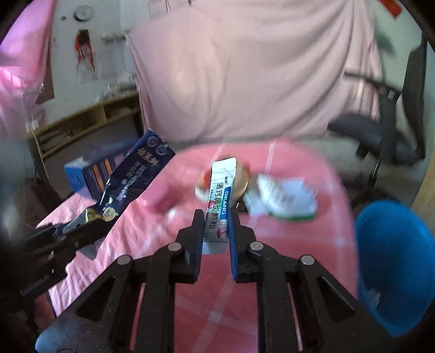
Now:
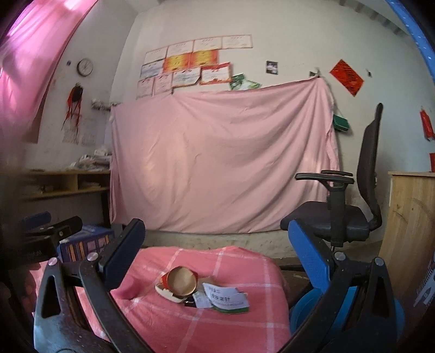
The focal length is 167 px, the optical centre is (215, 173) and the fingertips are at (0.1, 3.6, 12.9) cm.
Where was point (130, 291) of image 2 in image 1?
[164, 201]
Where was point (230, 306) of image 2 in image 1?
[294, 211]
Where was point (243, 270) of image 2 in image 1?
[300, 167]
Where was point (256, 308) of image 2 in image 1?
[323, 214]
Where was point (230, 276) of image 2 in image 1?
[286, 173]
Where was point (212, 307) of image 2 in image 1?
[269, 214]
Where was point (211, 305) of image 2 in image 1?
[267, 210]
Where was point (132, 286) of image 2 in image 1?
[167, 195]
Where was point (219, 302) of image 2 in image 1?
[280, 204]
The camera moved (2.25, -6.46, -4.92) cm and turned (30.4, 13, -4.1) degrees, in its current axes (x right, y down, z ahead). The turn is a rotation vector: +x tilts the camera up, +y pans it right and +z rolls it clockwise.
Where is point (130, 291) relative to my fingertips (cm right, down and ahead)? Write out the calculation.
In image 1: (164, 201)
Lens distortion: too large to triangulate
Depth ≈ 20.1 cm
Right of the camera ≈ -14.3 cm
Down from the camera ≈ 19.9 cm
Offset = (right, down, depth) - fingertips = (-14.3, 19.9, 20.1) - (0.1, 3.6, 12.9) = (-14.4, 16.3, 7.2) cm
Between the fingers? no
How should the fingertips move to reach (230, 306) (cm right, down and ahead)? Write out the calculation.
In image 1: (294, 211)
Lens distortion: too large to triangulate
Depth ≈ 17.8 cm
Right of the camera ≈ 2.1 cm
Down from the camera ≈ 18.7 cm
Offset = (right, down, depth) - fingertips = (2.1, 18.7, 17.8) - (0.1, 3.6, 12.9) = (2.0, 15.1, 4.9) cm
Between the fingers? no
